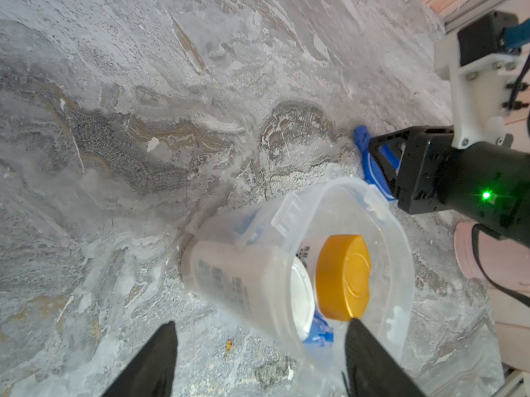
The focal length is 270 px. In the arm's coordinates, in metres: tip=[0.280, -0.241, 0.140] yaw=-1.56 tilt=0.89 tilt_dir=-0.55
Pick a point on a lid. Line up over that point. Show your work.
Lid: at (342, 271)
Going straight down, the gripper lands at: (167, 290)
Offset right in the image ≈ 0.054 m
Offset up in the image ≈ 0.017 m
Image right, in the arm's axes = (cos(yaw), sin(yaw)) = (cos(-1.56), sin(-1.56)) = (0.011, -1.000)
Image up, in the arm's axes = (-sin(yaw), cos(yaw)) = (1.000, 0.011)
Move = offset right × image right + offset up × image up = 0.054 × (0.011, -1.000) + 0.017 × (1.000, 0.011) = (0.018, -0.054) m
Goal = tip + move = (0.280, -0.241) + (0.018, -0.054) = (0.298, -0.295) m
Distance to move = √(0.018² + (-0.054)²) = 0.057 m
Already lined up (within 0.02 m)? 0.057 ≥ 0.02, so no
